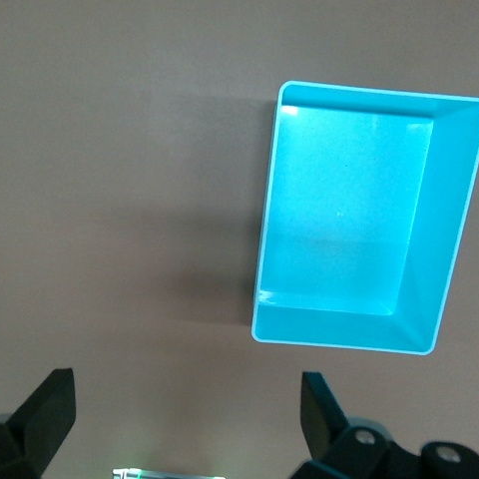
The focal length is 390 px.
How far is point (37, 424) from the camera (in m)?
0.118
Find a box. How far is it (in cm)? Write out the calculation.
Position in the image: (459, 221)
Edge pixels: (357, 348), (384, 91)
Apparent size = sqrt((384 - 357)**2 + (348 - 91)**2) = 258 px
True size ~ 31.8 cm
Distance = focal length * true size / apparent size = 390 * 31.8 / 258 = 48.1 cm
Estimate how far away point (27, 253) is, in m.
0.582
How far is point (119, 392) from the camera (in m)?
0.636
